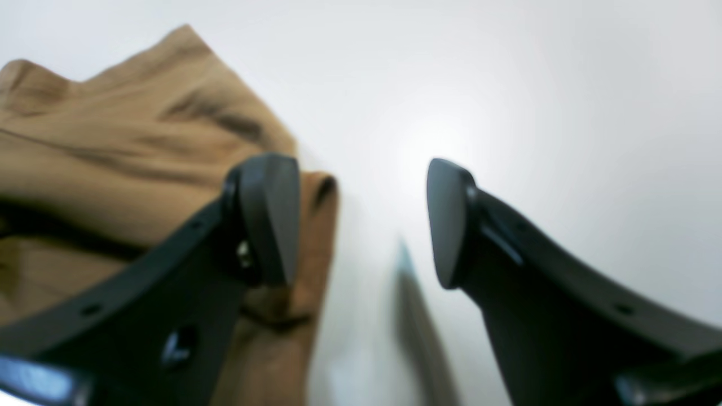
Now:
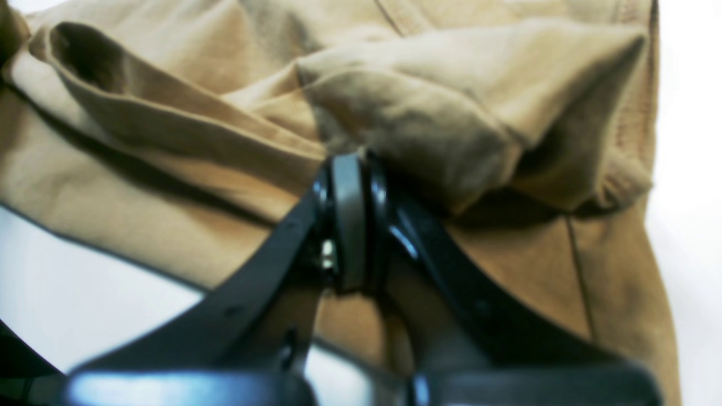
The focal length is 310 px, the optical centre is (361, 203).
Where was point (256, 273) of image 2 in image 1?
on the gripper
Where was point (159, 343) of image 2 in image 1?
on the gripper
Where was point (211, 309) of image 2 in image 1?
on the gripper
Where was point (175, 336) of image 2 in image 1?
on the gripper
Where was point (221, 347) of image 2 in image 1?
on the gripper
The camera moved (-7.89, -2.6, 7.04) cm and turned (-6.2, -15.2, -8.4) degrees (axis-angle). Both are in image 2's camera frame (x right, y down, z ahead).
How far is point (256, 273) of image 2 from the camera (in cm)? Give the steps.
In image 1: it moves with the camera, so can't triangulate
Depth by eye ≈ 6.6 cm
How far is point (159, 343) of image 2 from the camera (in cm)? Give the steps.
In image 1: it moves with the camera, so can't triangulate
Depth by eye ≈ 5.0 cm
